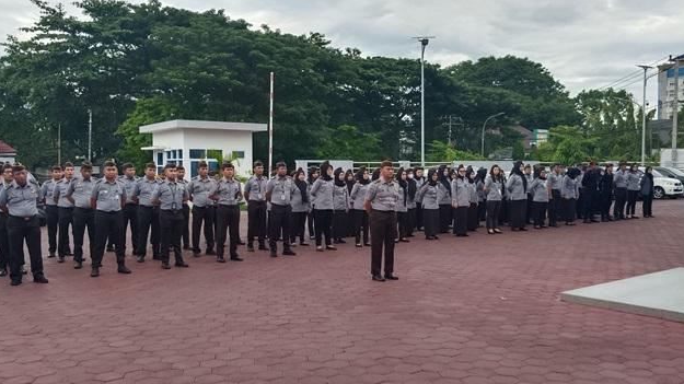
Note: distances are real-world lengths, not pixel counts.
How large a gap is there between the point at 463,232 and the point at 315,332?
882 centimetres

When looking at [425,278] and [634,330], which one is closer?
[634,330]

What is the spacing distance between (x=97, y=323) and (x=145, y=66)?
33143mm

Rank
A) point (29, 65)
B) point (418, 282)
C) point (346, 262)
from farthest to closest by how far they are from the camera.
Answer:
point (29, 65), point (346, 262), point (418, 282)

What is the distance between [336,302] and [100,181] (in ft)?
16.3

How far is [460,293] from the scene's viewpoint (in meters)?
7.71

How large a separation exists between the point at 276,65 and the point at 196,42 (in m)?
4.36

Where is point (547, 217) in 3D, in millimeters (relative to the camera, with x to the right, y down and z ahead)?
(5894, 721, 17817)

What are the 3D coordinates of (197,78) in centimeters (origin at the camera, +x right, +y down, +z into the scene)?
(-715, -564, 3153)

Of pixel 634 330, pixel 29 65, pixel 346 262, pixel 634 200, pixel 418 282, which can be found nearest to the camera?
pixel 634 330

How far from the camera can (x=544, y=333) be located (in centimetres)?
581

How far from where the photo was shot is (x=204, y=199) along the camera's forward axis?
1153 cm

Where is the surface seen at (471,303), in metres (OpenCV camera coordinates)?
(1.48, 1.28, 7.14)

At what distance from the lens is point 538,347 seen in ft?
17.6

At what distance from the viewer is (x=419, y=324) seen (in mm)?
6218

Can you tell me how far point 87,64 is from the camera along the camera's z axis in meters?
34.6

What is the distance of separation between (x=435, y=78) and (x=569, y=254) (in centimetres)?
3375

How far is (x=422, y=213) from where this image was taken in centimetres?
1422

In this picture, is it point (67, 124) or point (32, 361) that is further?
point (67, 124)

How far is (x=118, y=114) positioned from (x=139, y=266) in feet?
95.2

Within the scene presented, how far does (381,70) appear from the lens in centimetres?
4161

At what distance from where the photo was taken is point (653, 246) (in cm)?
1183

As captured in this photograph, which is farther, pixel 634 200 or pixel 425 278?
pixel 634 200
